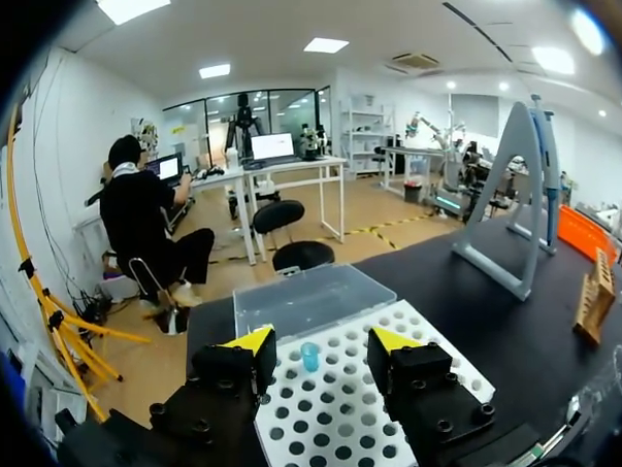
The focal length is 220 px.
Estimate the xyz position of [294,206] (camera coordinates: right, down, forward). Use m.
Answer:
(-0.092, -0.149, 1.212)

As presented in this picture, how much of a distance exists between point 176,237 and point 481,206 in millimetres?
2855

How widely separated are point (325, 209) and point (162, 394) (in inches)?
101.58

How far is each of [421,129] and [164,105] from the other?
6439 mm

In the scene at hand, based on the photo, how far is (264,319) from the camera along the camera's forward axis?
19.6cm

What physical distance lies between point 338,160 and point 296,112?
4.42 metres

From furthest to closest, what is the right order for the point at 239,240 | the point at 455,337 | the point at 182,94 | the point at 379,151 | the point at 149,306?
the point at 182,94
the point at 379,151
the point at 239,240
the point at 149,306
the point at 455,337

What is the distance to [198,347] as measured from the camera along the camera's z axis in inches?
7.41

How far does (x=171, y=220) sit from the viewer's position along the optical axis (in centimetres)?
247.5

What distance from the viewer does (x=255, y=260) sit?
5.942 ft

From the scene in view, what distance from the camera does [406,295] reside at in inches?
9.80

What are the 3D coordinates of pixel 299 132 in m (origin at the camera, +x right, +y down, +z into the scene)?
(-0.320, -2.705, 5.419)

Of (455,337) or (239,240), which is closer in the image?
(455,337)

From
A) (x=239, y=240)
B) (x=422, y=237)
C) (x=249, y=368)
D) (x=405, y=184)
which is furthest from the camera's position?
(x=405, y=184)

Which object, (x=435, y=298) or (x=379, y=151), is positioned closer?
(x=435, y=298)

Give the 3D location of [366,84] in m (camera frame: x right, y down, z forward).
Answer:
(1.190, -3.378, 3.961)

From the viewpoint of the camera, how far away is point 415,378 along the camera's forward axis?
0.197 feet

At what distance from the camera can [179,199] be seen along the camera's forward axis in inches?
42.21

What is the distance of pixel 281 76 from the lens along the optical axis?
14.408ft

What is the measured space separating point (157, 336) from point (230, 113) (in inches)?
206.31

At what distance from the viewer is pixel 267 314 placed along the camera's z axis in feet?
0.66

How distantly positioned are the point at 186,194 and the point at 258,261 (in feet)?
2.84

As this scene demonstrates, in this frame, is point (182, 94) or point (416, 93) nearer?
point (182, 94)
